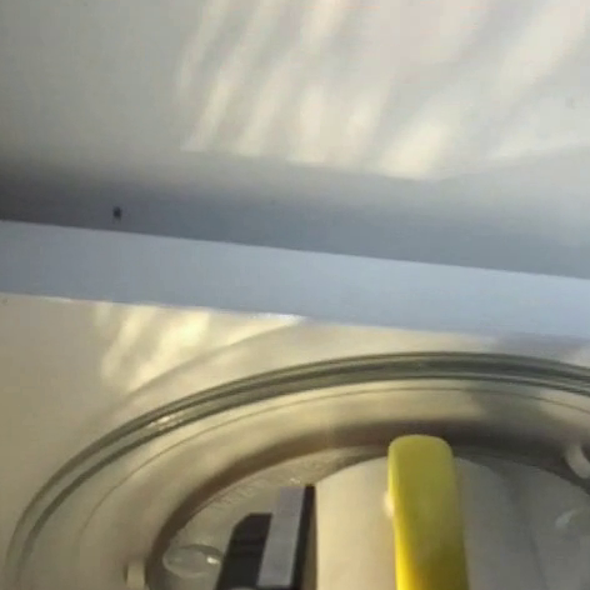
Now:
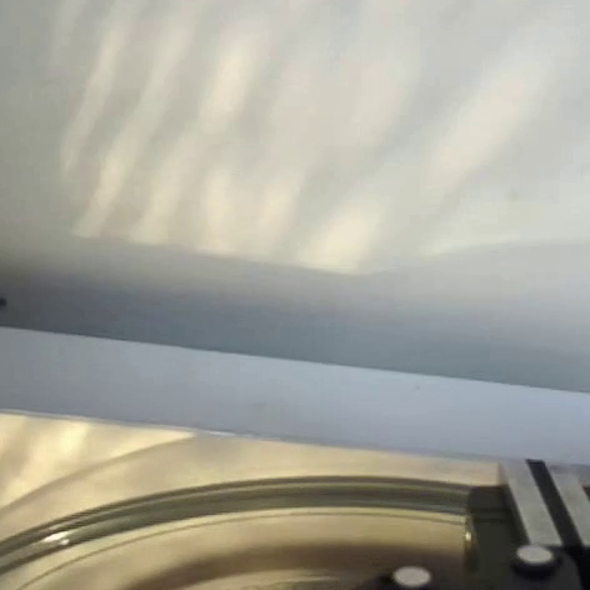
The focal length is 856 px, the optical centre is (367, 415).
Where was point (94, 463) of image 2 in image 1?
[213, 349]
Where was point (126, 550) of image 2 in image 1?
[231, 428]
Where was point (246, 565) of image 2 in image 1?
[332, 441]
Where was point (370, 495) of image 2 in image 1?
[450, 371]
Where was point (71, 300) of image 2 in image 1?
[178, 210]
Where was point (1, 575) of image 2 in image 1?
[127, 454]
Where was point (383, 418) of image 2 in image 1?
[458, 305]
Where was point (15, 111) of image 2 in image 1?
[141, 38]
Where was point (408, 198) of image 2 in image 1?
[478, 108]
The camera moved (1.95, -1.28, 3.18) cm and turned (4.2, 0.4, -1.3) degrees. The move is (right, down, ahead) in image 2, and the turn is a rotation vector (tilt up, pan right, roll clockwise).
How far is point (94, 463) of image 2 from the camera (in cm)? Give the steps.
Match in image 1: (213, 349)
Lens distortion: small
With the camera's turn undone = (213, 349) rotated by (-4.2, -0.4, 1.3) degrees = (208, 408)
Disparity in x = 208 - 94 = 114 px
Pixels from centre = 208 - 367 = -159 px
Depth = (focal length * move right - pixels from centre * move ahead) / disparity = (856 * 1.95 - (-159) * 3.18) / 114 = (1669.2 - (-505.62)) / 114 = 2174.82 / 114 = 19.1 cm
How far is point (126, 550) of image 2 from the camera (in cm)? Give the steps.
Match in image 1: (231, 428)
Lens distortion: small
With the camera's turn undone = (231, 428) rotated by (-4.2, -0.4, 1.3) degrees = (223, 488)
Disparity in x = 223 - 126 = 97 px
Pixels from centre = 223 - 367 = -144 px
Depth = (focal length * move right - pixels from centre * move ahead) / disparity = (856 * 1.95 - (-144) * 3.18) / 97 = (1669.2 - (-457.92)) / 97 = 2127.12 / 97 = 21.9 cm
